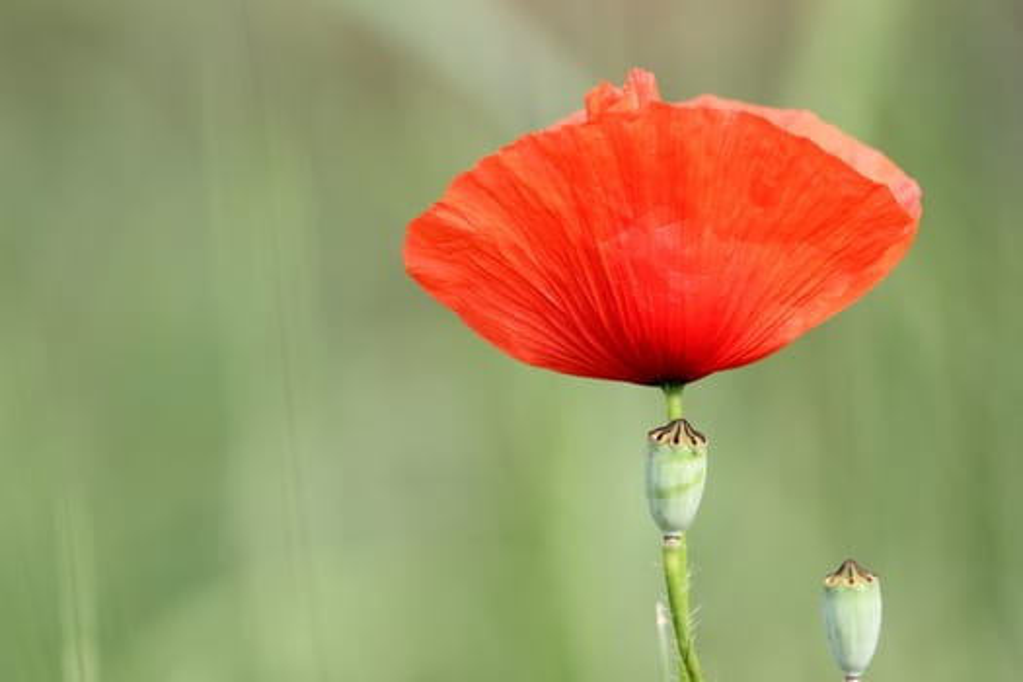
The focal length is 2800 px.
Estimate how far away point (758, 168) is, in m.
0.389
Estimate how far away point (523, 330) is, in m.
0.413
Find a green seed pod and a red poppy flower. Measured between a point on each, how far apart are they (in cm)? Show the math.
Green seed pod: at (675, 474), depth ~ 38.2 cm
Red poppy flower: at (663, 234), depth ~ 39.7 cm
Difference in the image plane ~ 3.3 cm
Depth difference = 39.7 - 38.2 = 1.5 cm
Total distance = sqrt(difference in the image plane**2 + depth difference**2) = sqrt(3.3**2 + 1.5**2) = 3.6 cm
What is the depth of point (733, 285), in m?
0.401
